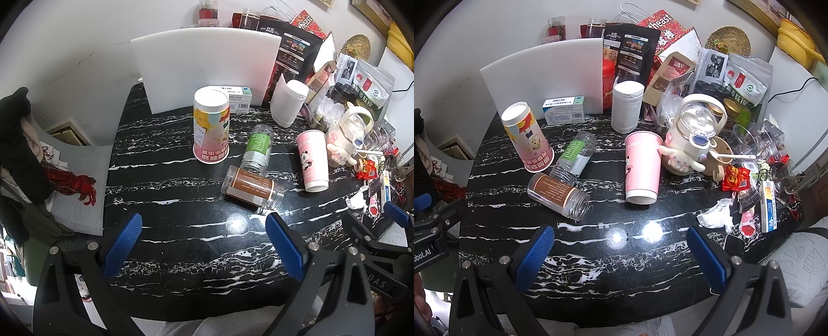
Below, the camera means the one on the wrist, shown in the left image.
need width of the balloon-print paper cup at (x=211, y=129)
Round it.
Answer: Just about 0.07m.
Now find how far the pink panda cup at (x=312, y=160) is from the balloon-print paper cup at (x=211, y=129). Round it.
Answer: Close to 0.24m.
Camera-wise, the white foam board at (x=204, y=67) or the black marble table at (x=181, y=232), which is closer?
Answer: Closer: the black marble table
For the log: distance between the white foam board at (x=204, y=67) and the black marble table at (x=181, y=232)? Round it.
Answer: Roughly 0.40m in a straight line.
